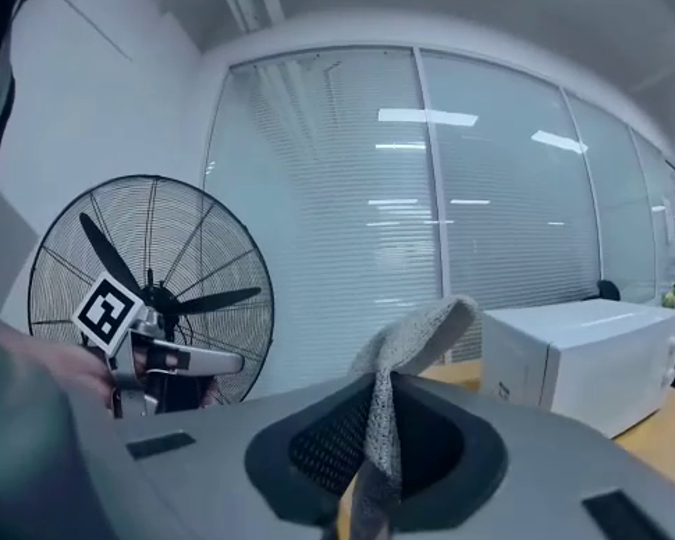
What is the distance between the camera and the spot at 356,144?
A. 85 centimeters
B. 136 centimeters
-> A
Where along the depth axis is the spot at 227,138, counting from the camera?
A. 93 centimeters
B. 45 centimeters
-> A
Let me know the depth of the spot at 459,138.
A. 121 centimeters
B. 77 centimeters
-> B
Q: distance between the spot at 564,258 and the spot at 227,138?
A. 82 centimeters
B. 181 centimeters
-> B
